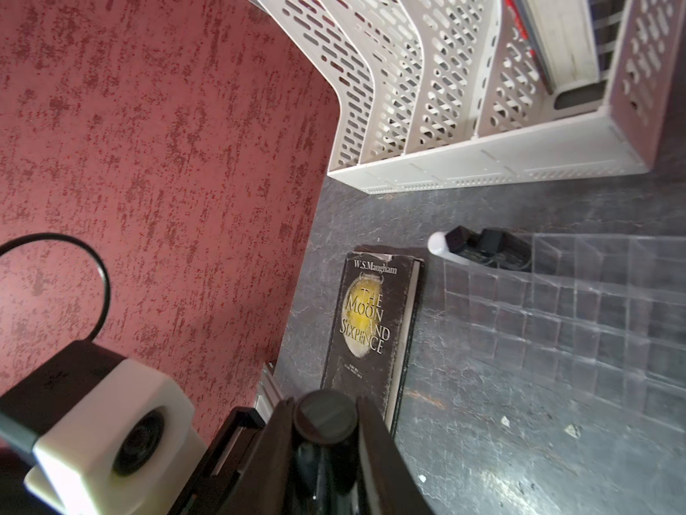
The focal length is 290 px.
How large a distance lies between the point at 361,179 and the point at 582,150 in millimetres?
245

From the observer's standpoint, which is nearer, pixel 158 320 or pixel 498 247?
pixel 498 247

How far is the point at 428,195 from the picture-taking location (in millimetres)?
389

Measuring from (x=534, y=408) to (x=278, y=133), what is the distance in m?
0.61

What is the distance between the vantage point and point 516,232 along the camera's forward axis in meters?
0.29

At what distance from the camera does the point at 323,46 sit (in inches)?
16.06

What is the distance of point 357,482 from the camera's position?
0.257 ft

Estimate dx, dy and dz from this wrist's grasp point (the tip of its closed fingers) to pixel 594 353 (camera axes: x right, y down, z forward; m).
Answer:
(0.192, 0.017, 0.134)

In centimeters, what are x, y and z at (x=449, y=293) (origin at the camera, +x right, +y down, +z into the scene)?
(11.8, 3.7, 33.6)

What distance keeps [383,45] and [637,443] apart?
42.2 cm

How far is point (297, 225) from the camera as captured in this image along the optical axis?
695 millimetres

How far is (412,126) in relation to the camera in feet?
1.01

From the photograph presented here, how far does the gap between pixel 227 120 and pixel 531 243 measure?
22.12 inches

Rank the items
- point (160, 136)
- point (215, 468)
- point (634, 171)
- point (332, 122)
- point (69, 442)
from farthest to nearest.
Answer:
1. point (332, 122)
2. point (160, 136)
3. point (634, 171)
4. point (215, 468)
5. point (69, 442)

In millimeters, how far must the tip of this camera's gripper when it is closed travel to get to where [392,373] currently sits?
276

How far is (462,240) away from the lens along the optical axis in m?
0.22

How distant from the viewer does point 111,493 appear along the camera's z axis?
78mm

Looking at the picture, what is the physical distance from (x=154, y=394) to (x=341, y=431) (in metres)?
0.06

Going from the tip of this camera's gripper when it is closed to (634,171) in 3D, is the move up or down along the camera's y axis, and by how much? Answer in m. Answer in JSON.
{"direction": "up", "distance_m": 0.108}

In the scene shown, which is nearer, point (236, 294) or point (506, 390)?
point (506, 390)

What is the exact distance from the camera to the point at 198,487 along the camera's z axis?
129 mm

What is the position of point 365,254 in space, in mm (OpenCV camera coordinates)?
(32, -5, 435)

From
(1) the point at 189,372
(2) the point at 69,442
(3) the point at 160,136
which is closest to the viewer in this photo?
(2) the point at 69,442

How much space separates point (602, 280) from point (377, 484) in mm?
255

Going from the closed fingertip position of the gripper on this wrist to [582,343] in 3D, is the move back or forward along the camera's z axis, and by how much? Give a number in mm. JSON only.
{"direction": "forward", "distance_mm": 140}

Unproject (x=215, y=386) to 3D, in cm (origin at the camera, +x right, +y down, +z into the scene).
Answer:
(-29.7, 27.7, 65.2)

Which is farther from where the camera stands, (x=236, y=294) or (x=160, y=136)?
(x=236, y=294)
